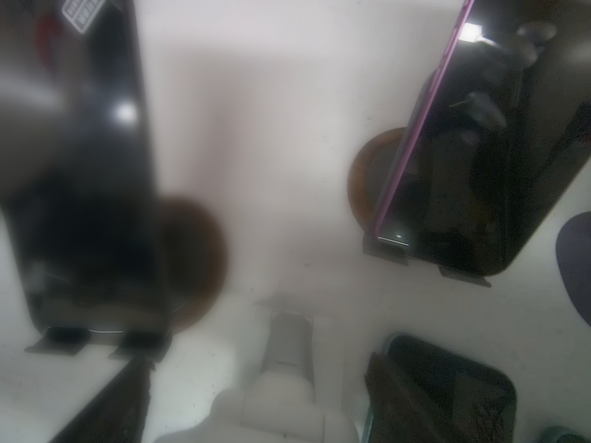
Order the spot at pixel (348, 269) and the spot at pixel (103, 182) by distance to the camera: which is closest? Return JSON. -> {"value": "spot at pixel (103, 182)"}
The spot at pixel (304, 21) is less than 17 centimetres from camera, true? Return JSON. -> {"value": false}
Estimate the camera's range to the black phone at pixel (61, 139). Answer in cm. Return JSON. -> {"value_cm": 9.7}
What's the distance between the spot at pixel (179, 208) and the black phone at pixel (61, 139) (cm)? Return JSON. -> {"value_cm": 9.9}
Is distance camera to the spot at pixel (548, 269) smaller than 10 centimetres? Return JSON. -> {"value": false}
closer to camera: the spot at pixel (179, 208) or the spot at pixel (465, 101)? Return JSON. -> {"value": "spot at pixel (465, 101)"}
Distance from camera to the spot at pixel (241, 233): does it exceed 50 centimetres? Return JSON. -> {"value": false}
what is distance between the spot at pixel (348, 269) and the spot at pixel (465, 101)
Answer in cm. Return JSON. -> {"value_cm": 11.2}
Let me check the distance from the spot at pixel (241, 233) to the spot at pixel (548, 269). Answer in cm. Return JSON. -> {"value_cm": 20.4}
